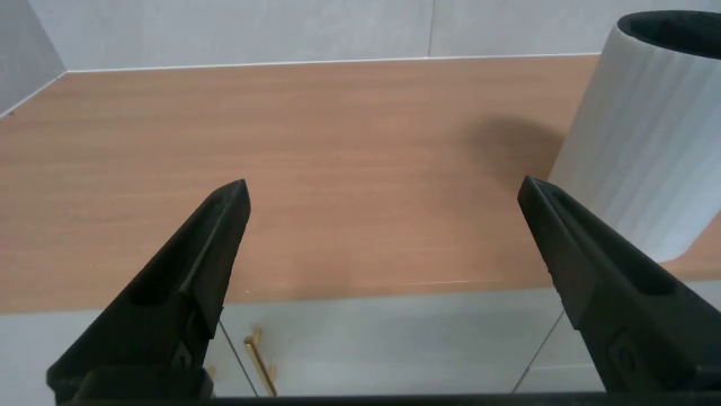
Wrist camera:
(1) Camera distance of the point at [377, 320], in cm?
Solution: 39.4 cm.
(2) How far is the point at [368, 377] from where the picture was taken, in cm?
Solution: 51.1 cm.
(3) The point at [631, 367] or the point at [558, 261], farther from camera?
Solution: The point at [558, 261].
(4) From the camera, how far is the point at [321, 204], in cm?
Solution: 43.7 cm.
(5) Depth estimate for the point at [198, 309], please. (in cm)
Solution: 8.5 cm.
